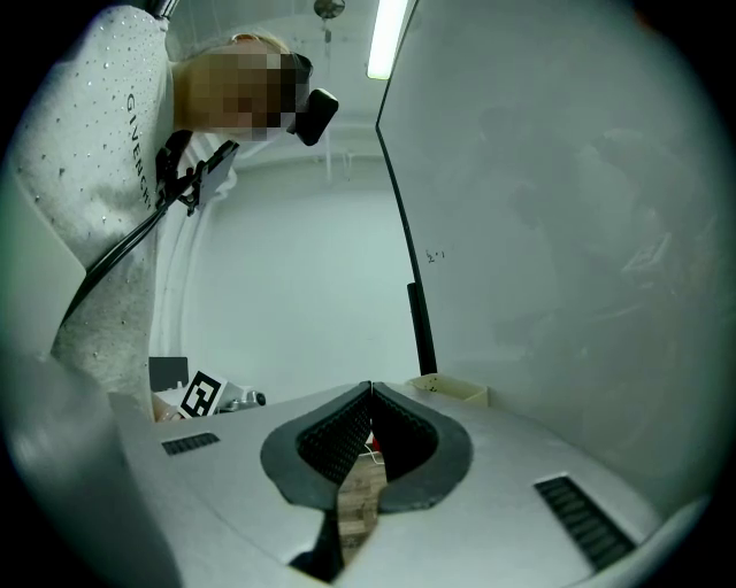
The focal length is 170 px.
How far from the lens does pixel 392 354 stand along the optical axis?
1590 mm

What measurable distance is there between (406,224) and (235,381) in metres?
1.97

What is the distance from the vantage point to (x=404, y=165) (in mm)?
326

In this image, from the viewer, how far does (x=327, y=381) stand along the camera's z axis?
145.7 cm

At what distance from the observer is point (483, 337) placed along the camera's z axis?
175 millimetres

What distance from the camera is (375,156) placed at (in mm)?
2031

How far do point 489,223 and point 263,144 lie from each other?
243.8cm

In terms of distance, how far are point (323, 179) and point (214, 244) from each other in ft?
5.14

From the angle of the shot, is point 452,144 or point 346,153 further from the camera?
point 346,153

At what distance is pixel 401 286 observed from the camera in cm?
175.1

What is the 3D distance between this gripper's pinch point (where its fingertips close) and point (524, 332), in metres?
0.15

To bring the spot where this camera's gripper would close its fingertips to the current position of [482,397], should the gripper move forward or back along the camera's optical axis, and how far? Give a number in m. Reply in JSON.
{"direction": "forward", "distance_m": 0.042}

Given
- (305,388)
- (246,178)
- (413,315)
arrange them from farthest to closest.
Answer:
(246,178) > (305,388) > (413,315)

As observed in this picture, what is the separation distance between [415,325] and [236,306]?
185.0 cm

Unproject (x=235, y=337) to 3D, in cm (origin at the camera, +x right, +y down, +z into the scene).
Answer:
(-130.1, 43.4, 143.5)

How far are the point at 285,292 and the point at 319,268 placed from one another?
15.93 inches

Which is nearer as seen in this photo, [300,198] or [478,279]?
[478,279]

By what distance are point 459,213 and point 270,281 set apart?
5.817ft

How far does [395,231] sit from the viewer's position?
190.4cm

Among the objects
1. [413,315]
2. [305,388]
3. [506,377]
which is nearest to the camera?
[506,377]

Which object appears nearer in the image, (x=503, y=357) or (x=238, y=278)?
(x=503, y=357)

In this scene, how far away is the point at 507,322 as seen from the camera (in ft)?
0.48

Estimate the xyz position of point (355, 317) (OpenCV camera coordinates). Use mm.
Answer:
(-114, 233, 1624)

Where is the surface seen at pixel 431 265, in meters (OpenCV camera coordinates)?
(0.104, -0.044, 0.271)

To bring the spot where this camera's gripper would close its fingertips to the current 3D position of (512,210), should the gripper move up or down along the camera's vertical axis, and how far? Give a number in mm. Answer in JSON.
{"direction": "up", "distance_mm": 133}

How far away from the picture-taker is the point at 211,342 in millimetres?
1384

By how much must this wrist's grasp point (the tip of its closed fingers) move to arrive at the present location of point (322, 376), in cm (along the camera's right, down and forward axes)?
(-40.5, 70.4, 135.7)
